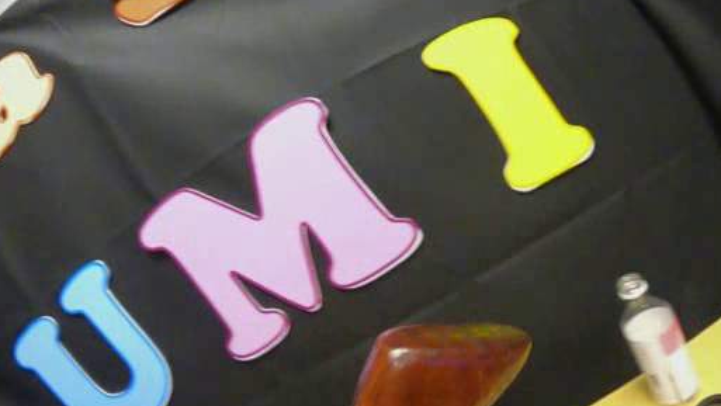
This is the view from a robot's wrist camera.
Q1. How much distance separates the camera from the spot at pixel (47, 401)? (Unit: centimeters) Round it. Number only.
A1. 63

Q2. How far away from the viewer does the spot at pixel (593, 151) sit? (Unit: centimeters) Round it. Number only.
A2. 63

Q3. What is the depth value of the spot at pixel (395, 48)? (Unit: centimeters) Round it. Number only.
A3. 66

Q4. How far into the scene is the spot at pixel (76, 124), counting from the camera? (Unit: centimeters) Round it. Number only.
A4. 66

Q5. Next, the distance between the spot at pixel (232, 342) and the spot at pixel (49, 188). (Unit: centimeters) Round it. Number only.
A5. 45

Q6. Estimate how far from the lens the spot at pixel (49, 188) is. (Unit: centimeters) Round it. Number only.
A6. 66

Q7. Work out how far the spot at pixel (76, 124) is from the spot at pixel (47, 401). (Unit: centimeters) Round it. Number only.
A7. 58

Q8. Tell me how far into the scene the spot at pixel (76, 49) sits, measured from the camera. (Unit: centimeters) Round it. Number only.
A8. 67

